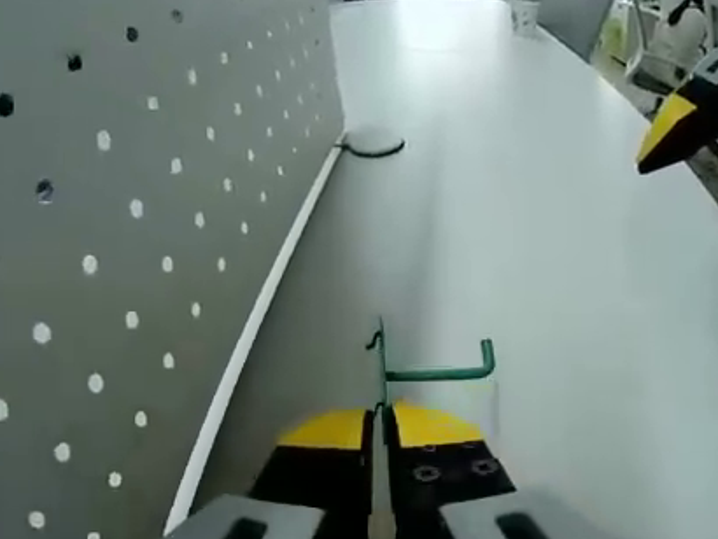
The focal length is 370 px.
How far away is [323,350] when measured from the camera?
0.182 m

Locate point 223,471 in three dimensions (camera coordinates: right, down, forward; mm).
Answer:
(-61, 92, 141)

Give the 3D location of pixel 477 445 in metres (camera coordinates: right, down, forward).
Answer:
(0.027, 0.042, 0.078)

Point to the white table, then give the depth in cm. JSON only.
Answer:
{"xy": [563, 263], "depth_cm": 19.9}

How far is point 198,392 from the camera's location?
14.6 centimetres

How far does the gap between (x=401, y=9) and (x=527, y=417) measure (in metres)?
1.258

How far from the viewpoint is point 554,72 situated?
0.442 m

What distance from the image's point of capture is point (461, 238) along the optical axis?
0.225m

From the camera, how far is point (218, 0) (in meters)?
0.122

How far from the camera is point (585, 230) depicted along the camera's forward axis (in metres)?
0.215

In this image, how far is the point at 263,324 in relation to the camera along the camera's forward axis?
0.649 feet

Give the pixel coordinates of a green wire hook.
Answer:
[424, 375]

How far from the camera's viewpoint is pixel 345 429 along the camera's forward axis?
0.093 m

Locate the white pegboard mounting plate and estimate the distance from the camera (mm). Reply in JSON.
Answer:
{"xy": [70, 156], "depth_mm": 76}

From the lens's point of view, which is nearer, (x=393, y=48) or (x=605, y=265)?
(x=605, y=265)

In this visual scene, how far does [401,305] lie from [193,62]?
15.4cm

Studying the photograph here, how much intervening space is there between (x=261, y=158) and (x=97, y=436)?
155mm

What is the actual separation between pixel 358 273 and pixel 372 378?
2.68 inches

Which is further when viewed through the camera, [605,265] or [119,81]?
[605,265]

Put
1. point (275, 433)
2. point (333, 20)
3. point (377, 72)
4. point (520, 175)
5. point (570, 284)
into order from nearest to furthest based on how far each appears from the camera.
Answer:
point (275, 433), point (570, 284), point (520, 175), point (377, 72), point (333, 20)
